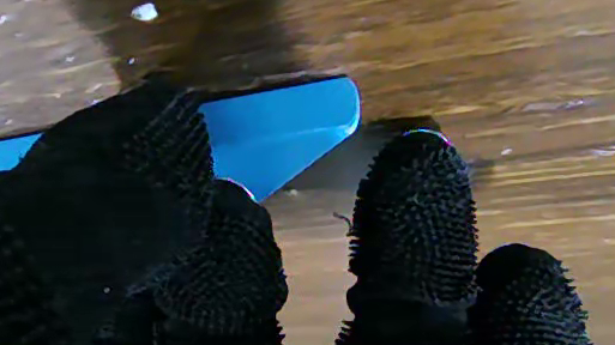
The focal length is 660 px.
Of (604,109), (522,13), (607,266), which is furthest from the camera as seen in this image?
(607,266)

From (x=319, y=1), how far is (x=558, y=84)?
0.123 ft

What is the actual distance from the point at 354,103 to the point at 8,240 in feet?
0.164

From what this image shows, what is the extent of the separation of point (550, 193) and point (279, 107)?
6.2 centimetres

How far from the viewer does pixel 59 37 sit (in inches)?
3.13

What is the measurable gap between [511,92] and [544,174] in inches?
1.21

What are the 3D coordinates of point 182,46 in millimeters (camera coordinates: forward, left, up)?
(83, 16, 16)

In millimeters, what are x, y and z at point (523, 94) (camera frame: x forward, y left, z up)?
(96, -29, 11)

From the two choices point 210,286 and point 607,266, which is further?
point 607,266

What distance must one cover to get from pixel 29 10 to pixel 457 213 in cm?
7.3

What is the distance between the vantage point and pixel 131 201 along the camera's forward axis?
74 millimetres

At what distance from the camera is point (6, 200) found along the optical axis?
0.064 metres

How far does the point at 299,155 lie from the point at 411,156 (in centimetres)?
1.8

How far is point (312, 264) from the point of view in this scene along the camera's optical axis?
173 millimetres

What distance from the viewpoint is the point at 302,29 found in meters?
0.081

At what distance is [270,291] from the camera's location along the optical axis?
0.120 metres

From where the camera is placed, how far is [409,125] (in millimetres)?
110

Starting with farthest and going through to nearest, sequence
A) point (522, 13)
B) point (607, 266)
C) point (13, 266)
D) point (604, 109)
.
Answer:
point (607, 266) > point (604, 109) > point (522, 13) > point (13, 266)

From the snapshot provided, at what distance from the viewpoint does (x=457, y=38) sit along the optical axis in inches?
3.31

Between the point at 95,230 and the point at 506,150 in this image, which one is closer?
the point at 95,230

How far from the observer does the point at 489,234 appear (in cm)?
14.8

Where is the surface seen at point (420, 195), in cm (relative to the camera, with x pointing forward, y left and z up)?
(10.9, -1.7, -0.4)

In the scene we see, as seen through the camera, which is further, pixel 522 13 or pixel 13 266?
pixel 522 13
